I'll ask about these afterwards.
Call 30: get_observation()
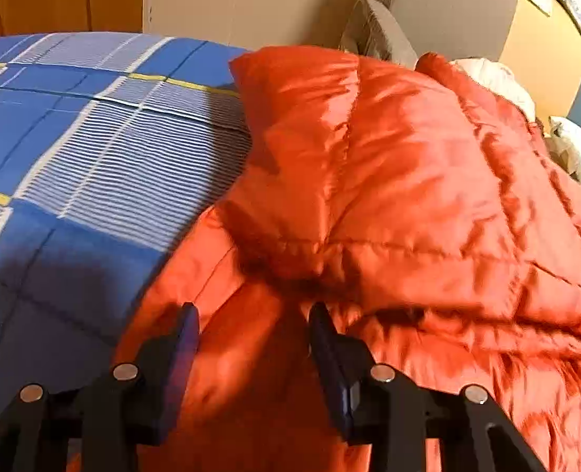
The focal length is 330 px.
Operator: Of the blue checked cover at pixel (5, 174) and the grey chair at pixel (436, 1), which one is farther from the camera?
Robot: the grey chair
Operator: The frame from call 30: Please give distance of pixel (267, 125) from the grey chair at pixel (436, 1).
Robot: 35.9 inches
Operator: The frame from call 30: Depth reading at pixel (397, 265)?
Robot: 4.7 inches
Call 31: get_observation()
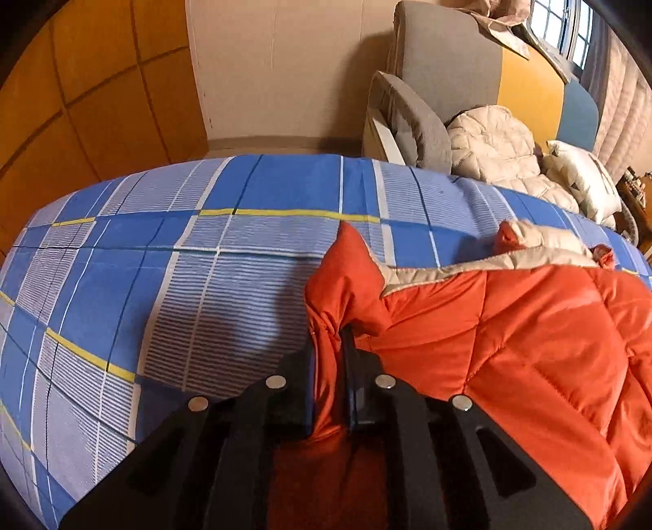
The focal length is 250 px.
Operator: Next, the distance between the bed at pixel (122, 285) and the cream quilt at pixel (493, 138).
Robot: 34.5 inches
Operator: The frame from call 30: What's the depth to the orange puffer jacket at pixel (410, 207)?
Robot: 4.9 inches
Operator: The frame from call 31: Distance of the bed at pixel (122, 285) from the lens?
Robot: 6.7 inches
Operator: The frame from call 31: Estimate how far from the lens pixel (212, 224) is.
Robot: 8.1 inches
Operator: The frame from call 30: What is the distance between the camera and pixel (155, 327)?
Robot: 4.6 inches
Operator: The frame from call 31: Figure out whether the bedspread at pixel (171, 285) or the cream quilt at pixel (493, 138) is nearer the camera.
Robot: the bedspread
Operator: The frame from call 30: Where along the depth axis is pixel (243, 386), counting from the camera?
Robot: 4.5 inches
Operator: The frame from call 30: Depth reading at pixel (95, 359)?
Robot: 4.8 inches
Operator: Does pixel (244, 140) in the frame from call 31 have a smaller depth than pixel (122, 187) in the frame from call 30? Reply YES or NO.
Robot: NO
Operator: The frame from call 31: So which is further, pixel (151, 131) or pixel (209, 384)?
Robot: pixel (151, 131)
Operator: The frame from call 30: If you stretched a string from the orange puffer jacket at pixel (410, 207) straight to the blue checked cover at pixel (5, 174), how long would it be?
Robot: 9.7 inches
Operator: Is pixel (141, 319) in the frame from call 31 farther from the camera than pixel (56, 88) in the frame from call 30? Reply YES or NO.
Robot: NO
